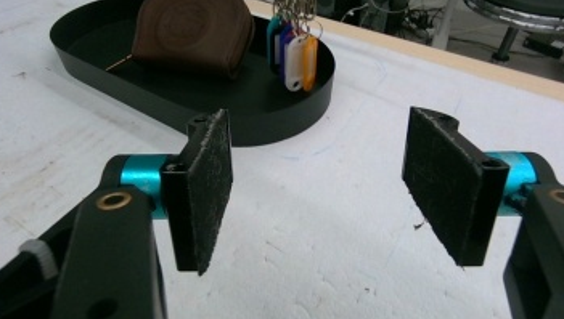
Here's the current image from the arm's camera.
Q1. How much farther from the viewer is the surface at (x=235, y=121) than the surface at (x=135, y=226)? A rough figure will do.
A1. 18 cm

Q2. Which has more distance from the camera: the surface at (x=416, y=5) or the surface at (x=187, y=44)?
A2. the surface at (x=416, y=5)

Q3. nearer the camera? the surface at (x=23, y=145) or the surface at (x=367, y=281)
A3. the surface at (x=367, y=281)

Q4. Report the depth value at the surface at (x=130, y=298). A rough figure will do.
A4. 5 cm

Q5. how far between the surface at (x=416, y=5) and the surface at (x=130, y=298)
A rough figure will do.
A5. 241 cm

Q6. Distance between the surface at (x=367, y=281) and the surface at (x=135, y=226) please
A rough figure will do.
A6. 15 cm

